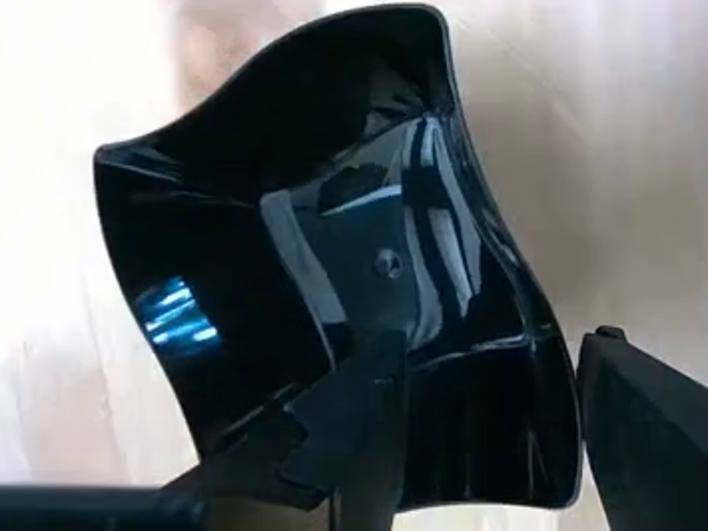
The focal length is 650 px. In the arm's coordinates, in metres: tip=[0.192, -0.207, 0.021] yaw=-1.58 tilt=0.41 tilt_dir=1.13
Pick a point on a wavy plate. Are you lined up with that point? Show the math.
Wavy plate: pixel (318, 220)
Spot straight below the gripper: (472, 356)
Gap right in the picture ≈ -0.028 m
Gap up in the picture ≈ 0.022 m
Picture right, in the arm's axes = (cos(yaw), sin(yaw)) = (cos(-1.58), sin(-1.58)) = (-0.009, -1.000)
Picture up, in the arm's axes = (-sin(yaw), cos(yaw)) = (1.000, -0.009)
Move = gap right × picture right + gap up × picture up = -0.028 × (-0.009, -1.000) + 0.022 × (1.000, -0.009) = (0.022, 0.028) m
Goal = tip + move = (0.192, -0.207) + (0.022, 0.028) = (0.214, -0.179) m
Distance to move = √(0.022² + 0.028²) = 0.036 m
Lined up (within 0.02 m)? 0.036 ≥ 0.02, so no
